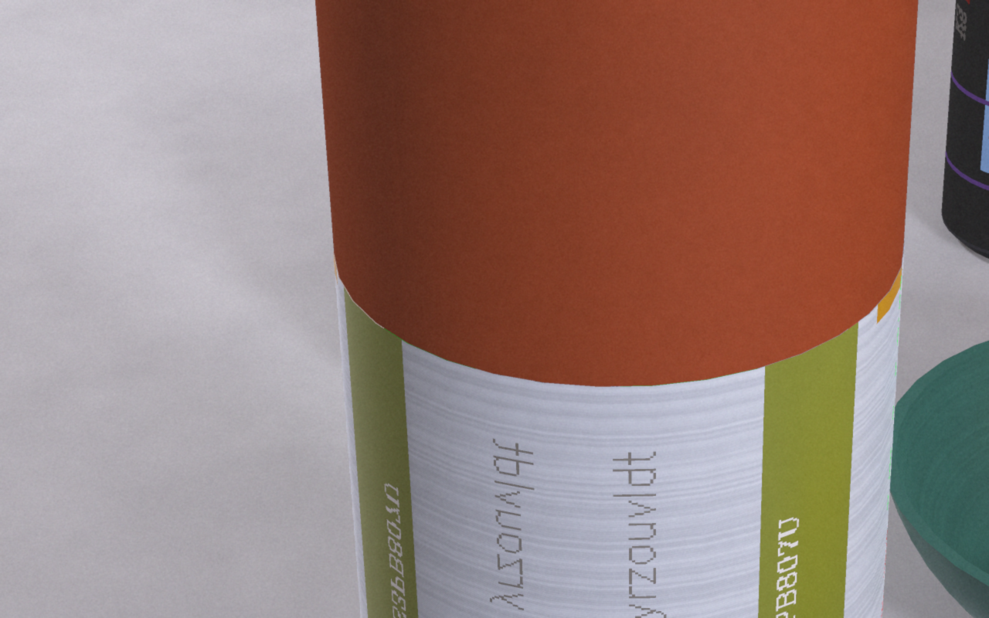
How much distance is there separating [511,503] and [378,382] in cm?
2.8

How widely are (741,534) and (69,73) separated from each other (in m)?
0.50

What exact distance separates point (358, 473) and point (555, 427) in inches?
1.95

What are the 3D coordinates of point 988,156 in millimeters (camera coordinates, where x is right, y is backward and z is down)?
(134, -665, -41)

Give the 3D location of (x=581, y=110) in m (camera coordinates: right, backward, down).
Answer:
(0.011, -0.323, -0.026)

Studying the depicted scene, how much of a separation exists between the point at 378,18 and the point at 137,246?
1.264 ft

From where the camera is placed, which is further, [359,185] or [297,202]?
[297,202]

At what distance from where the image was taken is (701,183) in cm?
32.9

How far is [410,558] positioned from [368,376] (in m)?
0.03

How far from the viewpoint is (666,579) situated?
1.186ft

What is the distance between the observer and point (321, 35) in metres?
0.35

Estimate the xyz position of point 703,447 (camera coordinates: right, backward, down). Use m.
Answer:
(0.030, -0.351, 0.020)

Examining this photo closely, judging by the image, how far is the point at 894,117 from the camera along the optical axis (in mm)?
348

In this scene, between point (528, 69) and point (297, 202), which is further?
point (297, 202)

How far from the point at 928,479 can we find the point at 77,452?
0.21 m

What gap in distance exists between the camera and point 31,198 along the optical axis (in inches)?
28.92

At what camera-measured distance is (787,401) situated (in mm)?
353

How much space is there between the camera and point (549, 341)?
342mm

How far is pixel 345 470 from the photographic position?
605 millimetres

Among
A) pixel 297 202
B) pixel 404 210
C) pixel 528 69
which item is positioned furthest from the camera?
pixel 297 202

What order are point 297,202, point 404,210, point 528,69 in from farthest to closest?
point 297,202 → point 404,210 → point 528,69

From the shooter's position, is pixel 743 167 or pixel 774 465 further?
pixel 774 465

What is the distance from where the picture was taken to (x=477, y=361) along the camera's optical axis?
34.9 centimetres
